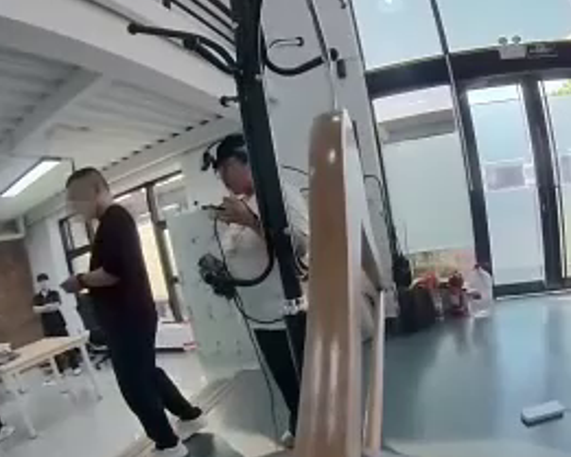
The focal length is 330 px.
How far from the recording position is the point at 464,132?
3041 mm

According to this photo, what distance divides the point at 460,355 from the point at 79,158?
4572mm

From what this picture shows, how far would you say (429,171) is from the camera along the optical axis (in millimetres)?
3192

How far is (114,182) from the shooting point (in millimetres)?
4549

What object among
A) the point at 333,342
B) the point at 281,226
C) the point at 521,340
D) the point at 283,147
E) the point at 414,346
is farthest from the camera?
the point at 283,147

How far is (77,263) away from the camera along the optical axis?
16.160ft

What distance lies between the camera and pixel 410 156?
128.61 inches

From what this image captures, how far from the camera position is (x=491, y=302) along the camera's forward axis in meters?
2.630

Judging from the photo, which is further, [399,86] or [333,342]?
[399,86]

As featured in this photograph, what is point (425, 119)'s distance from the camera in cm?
319.5

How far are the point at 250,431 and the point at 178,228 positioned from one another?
235.7 cm

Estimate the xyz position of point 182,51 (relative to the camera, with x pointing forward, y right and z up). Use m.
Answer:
(2.351, -0.766, 1.293)

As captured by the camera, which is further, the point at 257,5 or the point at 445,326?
the point at 445,326

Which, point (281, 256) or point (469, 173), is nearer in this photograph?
point (281, 256)

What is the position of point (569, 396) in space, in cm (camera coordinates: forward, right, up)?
(119.2, 148.2, -84.8)

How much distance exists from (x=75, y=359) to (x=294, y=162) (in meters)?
4.011

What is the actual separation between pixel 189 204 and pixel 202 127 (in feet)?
2.969

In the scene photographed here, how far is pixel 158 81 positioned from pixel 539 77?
11.379 ft

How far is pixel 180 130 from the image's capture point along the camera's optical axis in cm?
394.7

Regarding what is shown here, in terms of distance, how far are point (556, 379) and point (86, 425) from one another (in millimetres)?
3736

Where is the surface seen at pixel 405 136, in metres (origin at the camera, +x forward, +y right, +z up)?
(3.280, 1.210, 0.982)

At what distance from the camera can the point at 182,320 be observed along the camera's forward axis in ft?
14.548

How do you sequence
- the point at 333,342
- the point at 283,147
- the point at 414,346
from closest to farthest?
1. the point at 333,342
2. the point at 414,346
3. the point at 283,147
